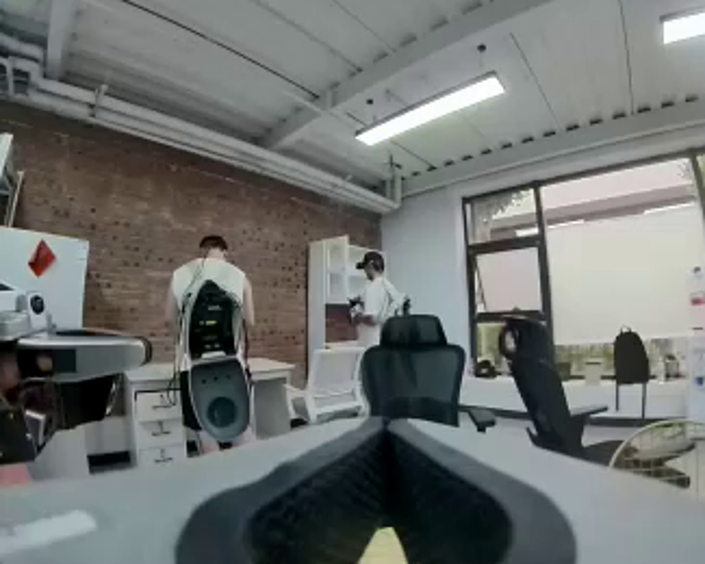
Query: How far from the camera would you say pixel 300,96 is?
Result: 256.1 centimeters.
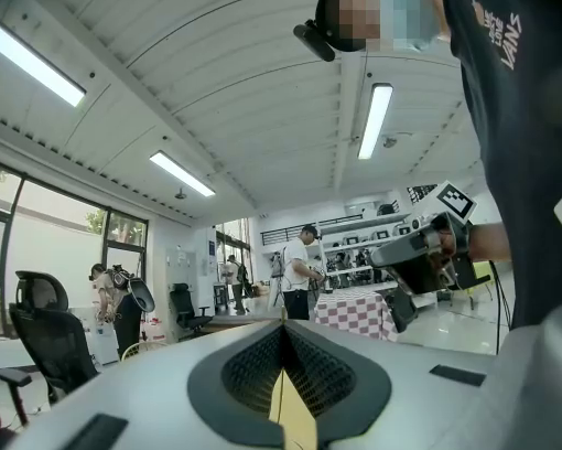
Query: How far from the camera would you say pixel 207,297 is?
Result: 390.0 centimeters.
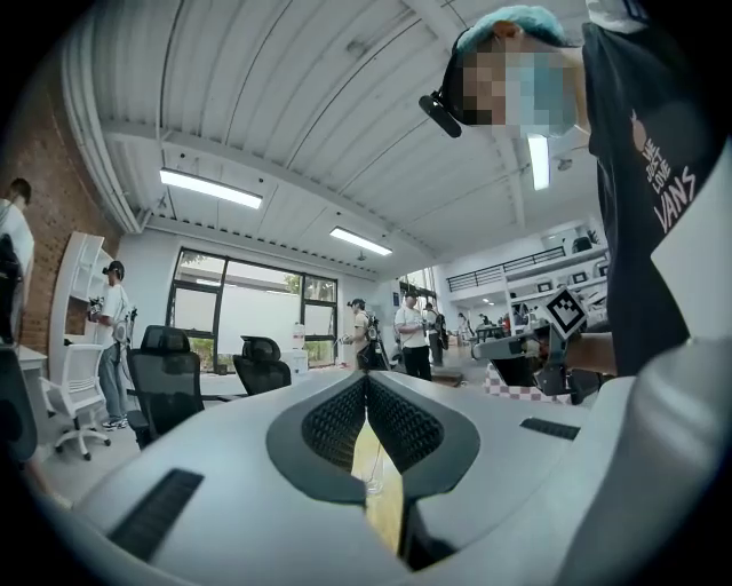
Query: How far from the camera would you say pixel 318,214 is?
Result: 265.1 centimeters.
